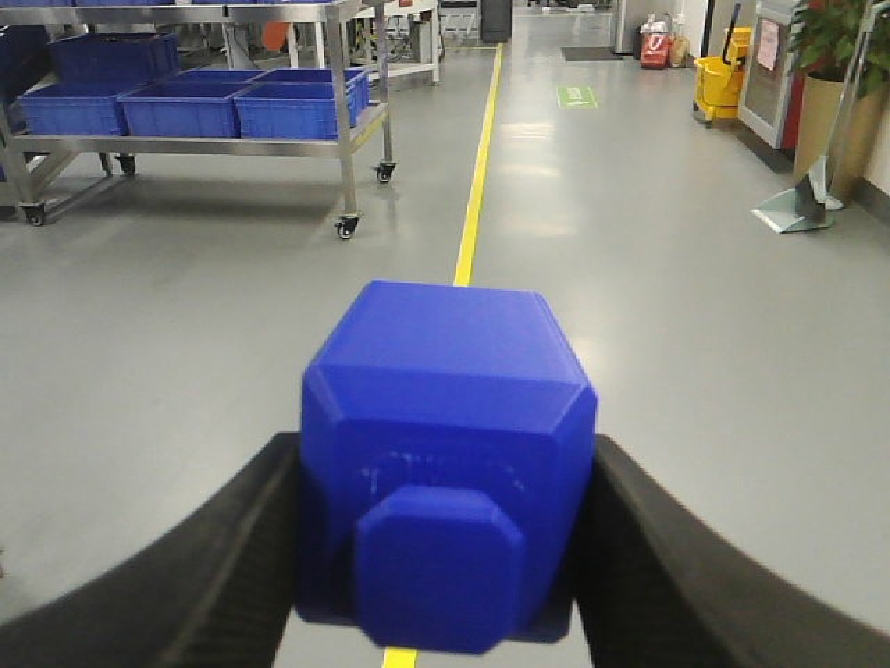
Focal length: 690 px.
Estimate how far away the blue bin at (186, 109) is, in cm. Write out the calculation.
Real size ~ 45.8 cm
Opposite edges: (124, 109), (234, 109)
Size in pixels = 234 - 124 = 110 px
Distance = focal length * real size / size in pixels = 690 * 45.8 / 110 = 287.3 cm
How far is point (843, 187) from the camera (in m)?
2.96
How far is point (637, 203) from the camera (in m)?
3.09
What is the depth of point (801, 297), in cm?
229.9
